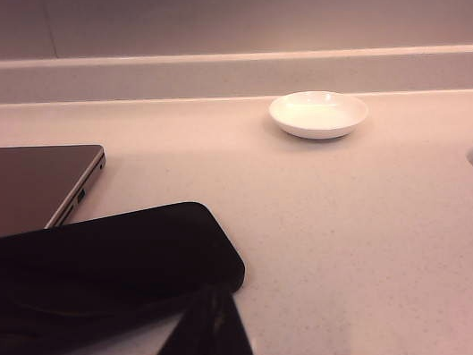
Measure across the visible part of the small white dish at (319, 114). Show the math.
Physical size ≈ 9.9 cm
Edge pixels: (269, 115), (367, 115)
Size in pixels = 367 − 269 = 98 px
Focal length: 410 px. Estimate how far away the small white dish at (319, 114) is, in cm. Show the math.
Depth = focal length × physical size / size in pixels = 410 × 9.9 / 98 = 41.4 cm
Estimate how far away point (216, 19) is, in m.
0.488
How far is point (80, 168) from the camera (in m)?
0.324
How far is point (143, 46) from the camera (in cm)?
50.1
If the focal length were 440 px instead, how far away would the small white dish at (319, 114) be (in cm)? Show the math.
Depth = focal length × physical size / size in pixels = 440 × 9.9 / 98 = 44.4 cm
